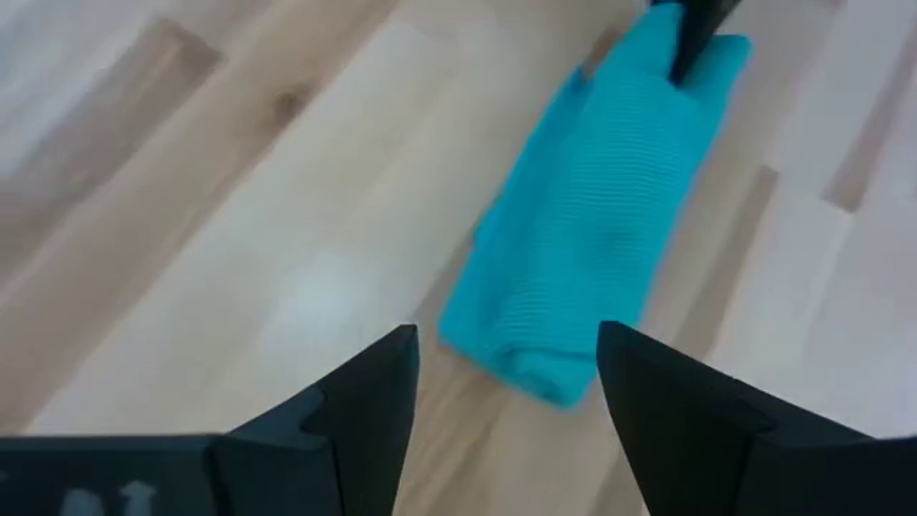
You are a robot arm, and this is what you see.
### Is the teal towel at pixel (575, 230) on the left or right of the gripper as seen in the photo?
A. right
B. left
A

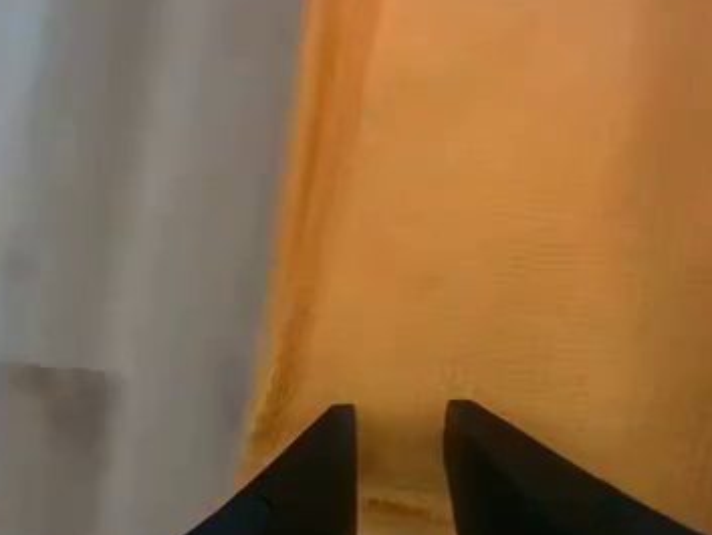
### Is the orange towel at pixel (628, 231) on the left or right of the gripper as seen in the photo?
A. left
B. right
B

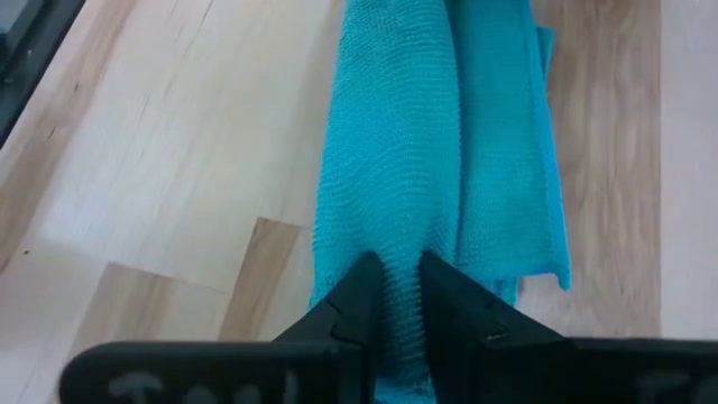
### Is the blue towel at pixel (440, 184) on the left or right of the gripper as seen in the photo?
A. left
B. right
B

